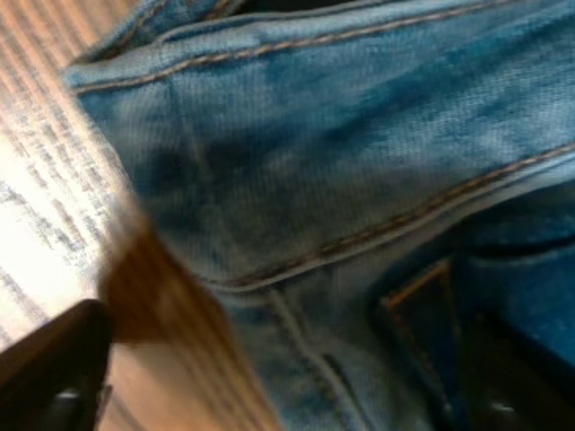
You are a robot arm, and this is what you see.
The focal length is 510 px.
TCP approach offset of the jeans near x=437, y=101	0.9 cm
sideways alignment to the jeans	2.5 cm to the right
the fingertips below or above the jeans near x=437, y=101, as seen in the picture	below
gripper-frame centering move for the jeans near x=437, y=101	2.5 cm to the right / 4.2 cm up
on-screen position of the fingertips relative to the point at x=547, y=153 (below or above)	below
